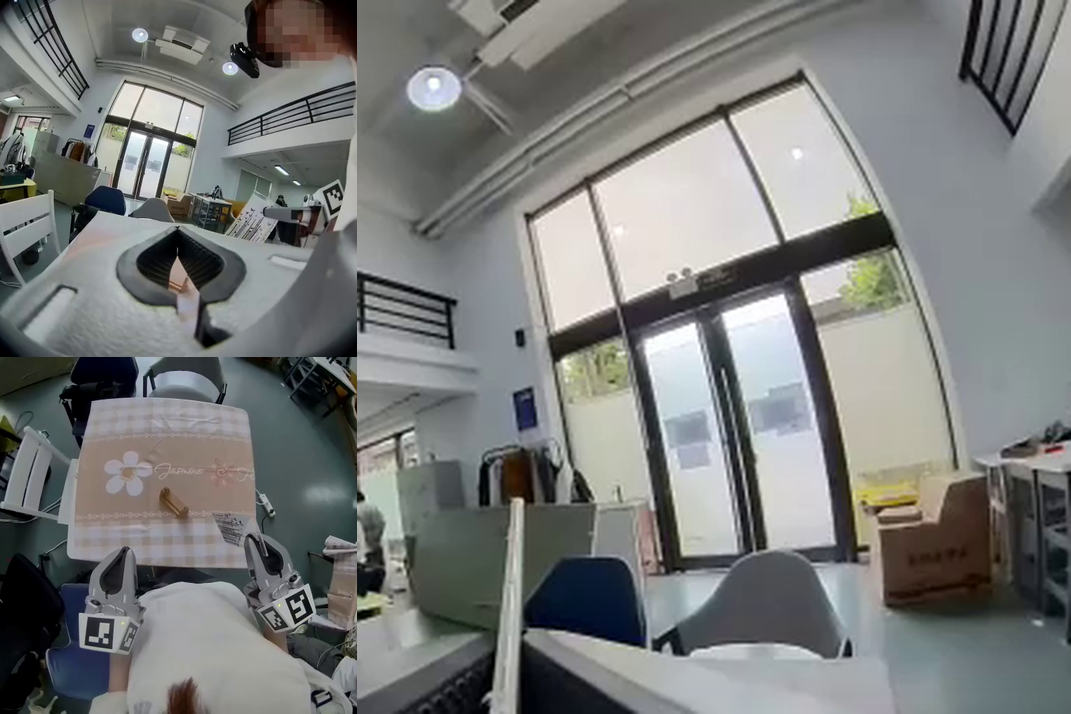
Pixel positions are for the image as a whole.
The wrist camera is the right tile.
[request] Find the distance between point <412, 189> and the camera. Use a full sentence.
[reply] From the viewpoint of this photo, point <412, 189> is 13.9 feet away.
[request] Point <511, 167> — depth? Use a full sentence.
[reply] The image puts point <511, 167> at a depth of 13.7 feet.
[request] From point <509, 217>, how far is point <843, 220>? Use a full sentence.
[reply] The straight-line distance between point <509, 217> and point <843, 220> is 12.0 feet.
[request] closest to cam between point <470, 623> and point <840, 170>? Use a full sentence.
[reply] Of point <470, 623> and point <840, 170>, the lower depth value goes to point <470, 623>.
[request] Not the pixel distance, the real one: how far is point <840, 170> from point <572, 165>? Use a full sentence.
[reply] Measured in 3D, the distance from point <840, 170> to point <572, 165> is 9.1 feet.
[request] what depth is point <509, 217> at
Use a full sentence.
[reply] The estimated depth of point <509, 217> from the camera is 14.6 feet.
